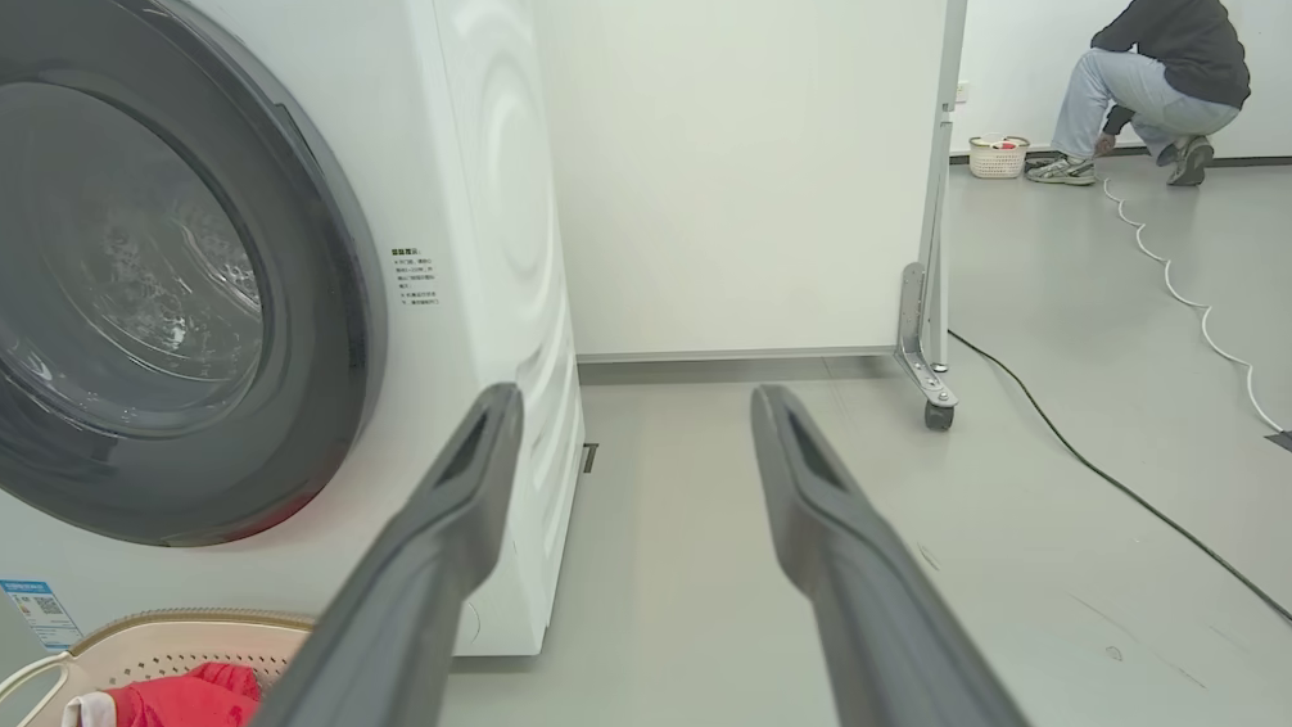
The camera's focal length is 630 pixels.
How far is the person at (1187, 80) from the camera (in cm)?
181.0
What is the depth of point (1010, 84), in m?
2.478
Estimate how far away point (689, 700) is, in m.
0.589
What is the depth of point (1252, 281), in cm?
129.8
